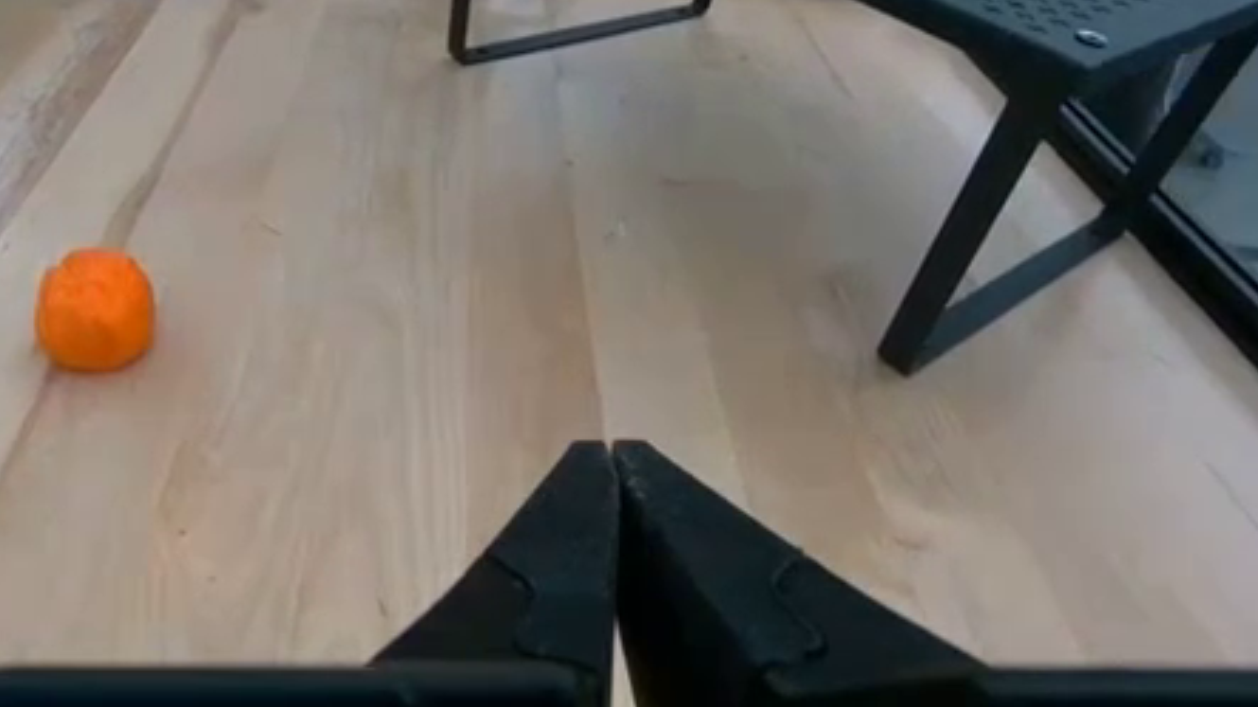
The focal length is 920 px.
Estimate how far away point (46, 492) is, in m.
0.273
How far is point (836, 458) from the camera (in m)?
0.327
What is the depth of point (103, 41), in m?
0.499
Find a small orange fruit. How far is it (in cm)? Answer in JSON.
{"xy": [97, 310], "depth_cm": 30.0}
